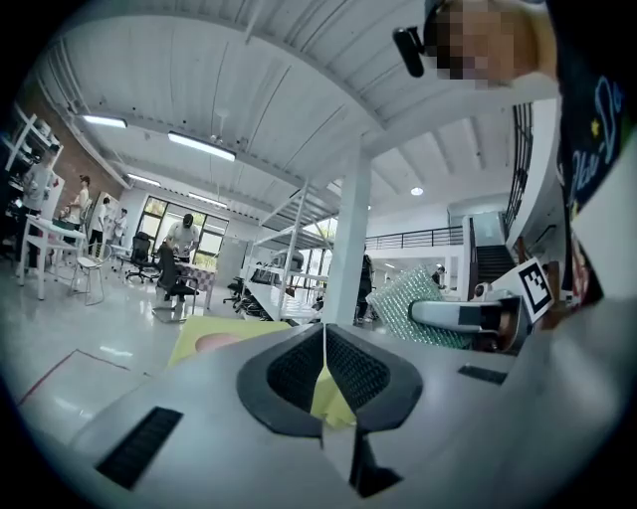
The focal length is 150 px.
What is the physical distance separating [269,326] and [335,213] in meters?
1.582

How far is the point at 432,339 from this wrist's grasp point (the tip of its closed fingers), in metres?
0.130

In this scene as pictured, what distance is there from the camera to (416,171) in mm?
4376

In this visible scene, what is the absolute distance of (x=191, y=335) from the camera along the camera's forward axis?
1.566ft

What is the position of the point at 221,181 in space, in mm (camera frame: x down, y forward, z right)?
(-1953, 3436, -2724)

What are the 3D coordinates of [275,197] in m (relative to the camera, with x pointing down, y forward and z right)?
(-1.585, 4.037, -1.317)

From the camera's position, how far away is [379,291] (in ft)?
0.589

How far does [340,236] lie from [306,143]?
1.692 meters

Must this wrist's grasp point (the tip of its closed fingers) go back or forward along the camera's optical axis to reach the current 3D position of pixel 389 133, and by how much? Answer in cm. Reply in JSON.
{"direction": "forward", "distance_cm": 130.8}

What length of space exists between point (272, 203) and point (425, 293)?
4.860m

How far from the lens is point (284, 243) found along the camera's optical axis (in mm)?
2316

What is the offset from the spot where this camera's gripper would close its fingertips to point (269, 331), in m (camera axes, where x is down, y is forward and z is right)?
(0.403, 0.680, -0.311)

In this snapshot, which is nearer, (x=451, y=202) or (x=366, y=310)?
(x=366, y=310)

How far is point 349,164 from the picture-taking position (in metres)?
1.750

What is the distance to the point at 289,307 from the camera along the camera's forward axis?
65.48 inches

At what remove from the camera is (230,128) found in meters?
1.763

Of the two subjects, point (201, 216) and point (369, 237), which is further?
point (369, 237)

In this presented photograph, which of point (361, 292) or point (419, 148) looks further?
point (419, 148)

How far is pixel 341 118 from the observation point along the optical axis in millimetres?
1545

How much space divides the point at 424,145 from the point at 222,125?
15.773ft

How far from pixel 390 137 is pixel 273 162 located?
212.2 cm

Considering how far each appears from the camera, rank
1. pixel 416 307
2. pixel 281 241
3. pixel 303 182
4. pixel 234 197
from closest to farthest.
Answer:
pixel 416 307
pixel 281 241
pixel 303 182
pixel 234 197

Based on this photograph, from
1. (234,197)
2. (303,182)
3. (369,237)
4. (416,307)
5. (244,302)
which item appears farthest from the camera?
(369,237)

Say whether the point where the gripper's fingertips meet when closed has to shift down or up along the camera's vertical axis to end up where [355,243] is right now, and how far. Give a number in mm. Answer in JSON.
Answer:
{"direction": "up", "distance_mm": 154}

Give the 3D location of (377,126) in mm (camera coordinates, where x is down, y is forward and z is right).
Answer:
(-1470, 1386, 650)

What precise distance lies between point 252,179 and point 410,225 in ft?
22.923

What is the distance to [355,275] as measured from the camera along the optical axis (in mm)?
1470
